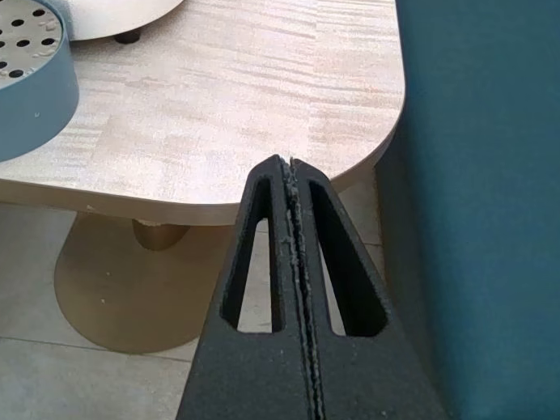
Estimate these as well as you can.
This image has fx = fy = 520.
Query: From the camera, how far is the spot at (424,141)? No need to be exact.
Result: It's 839mm away.
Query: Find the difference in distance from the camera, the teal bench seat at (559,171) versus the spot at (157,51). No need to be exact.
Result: I'd say 416mm.
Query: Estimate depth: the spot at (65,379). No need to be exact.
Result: Approximately 905mm.
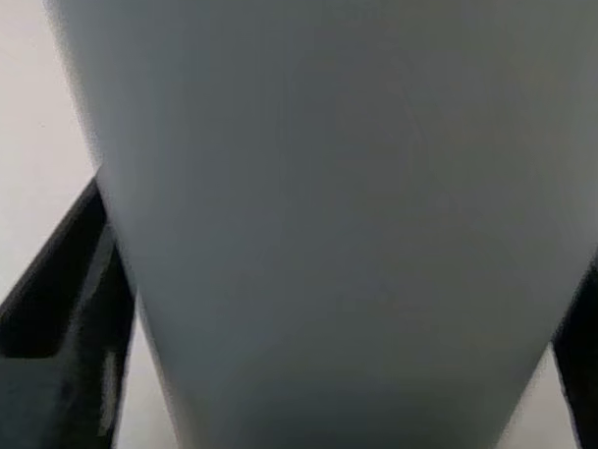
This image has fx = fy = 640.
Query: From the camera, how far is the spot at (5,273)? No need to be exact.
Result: It's 200mm away.
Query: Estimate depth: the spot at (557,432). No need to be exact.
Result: Approximately 151mm.
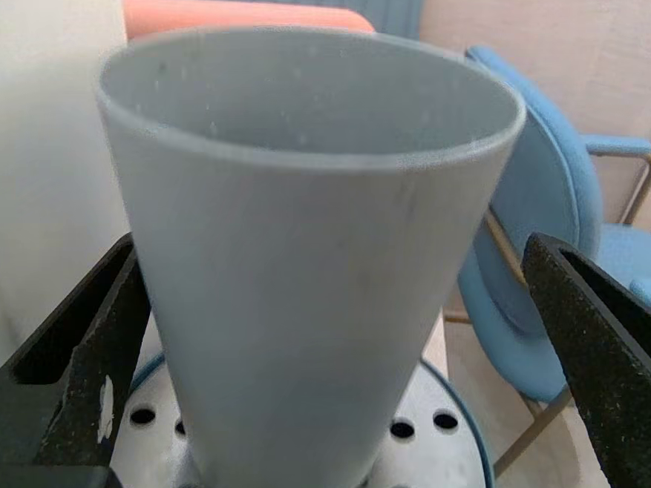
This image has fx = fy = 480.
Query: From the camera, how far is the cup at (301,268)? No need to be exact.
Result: It's 78mm away.
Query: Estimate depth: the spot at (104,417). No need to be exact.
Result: Approximately 88mm.
